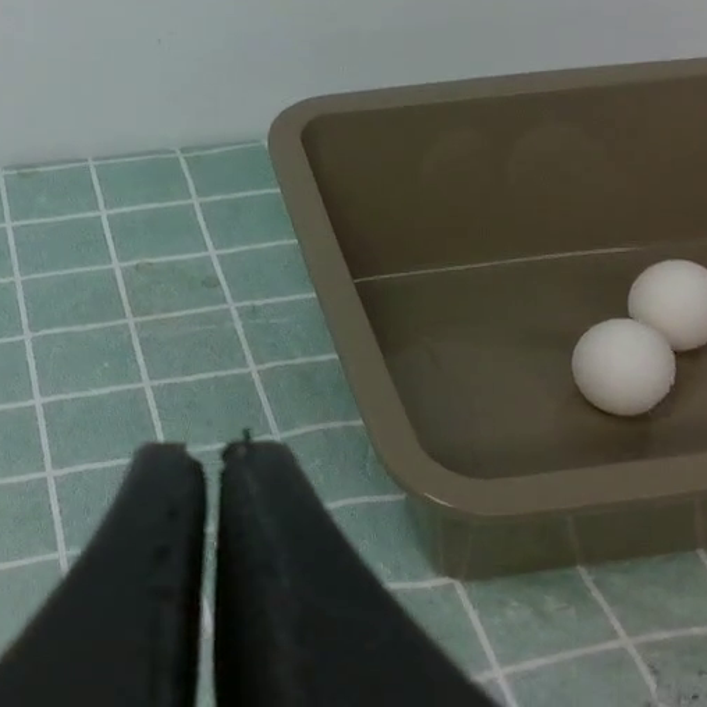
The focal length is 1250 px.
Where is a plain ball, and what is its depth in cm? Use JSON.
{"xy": [622, 361], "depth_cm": 51.4}
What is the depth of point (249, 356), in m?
0.558
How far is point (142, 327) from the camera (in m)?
0.571
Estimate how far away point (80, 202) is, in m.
0.640
